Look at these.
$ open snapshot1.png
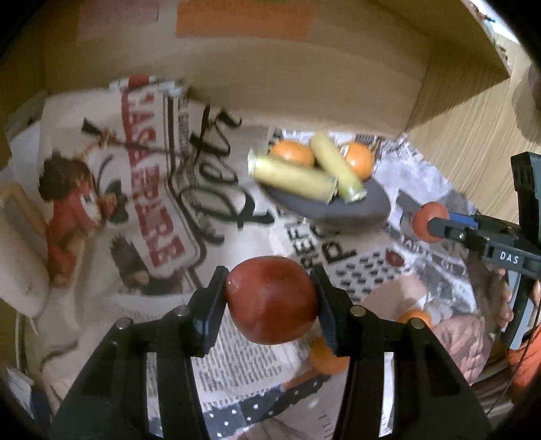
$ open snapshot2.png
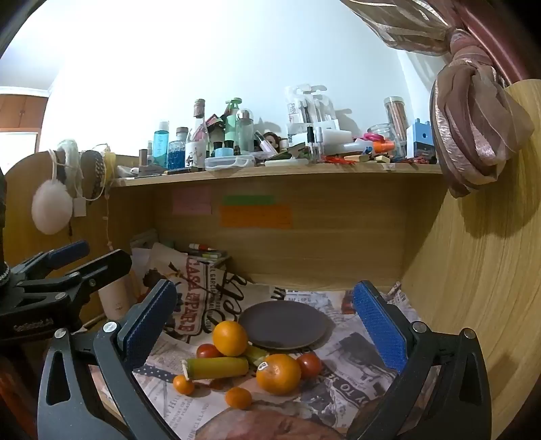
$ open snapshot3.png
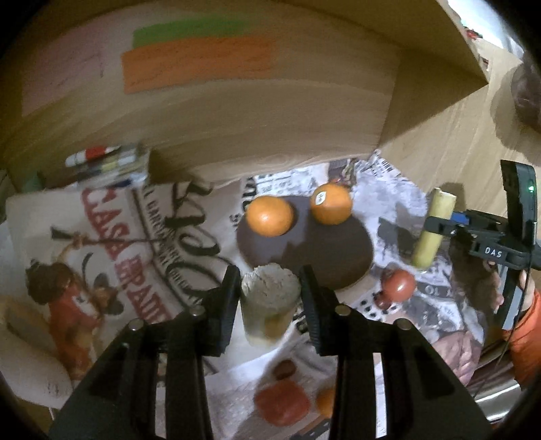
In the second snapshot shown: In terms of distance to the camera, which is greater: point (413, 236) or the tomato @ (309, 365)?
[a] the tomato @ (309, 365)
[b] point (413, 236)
b
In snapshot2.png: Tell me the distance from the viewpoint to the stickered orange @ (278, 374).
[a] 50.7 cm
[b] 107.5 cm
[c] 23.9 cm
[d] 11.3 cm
c
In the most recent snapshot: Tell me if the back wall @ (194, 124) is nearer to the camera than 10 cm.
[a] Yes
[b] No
b
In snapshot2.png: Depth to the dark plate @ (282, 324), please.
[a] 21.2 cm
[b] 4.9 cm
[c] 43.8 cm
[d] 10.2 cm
c
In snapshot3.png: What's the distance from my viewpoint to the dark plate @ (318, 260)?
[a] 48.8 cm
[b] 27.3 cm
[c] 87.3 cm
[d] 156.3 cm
b
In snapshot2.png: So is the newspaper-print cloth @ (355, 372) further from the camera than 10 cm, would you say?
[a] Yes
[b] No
a
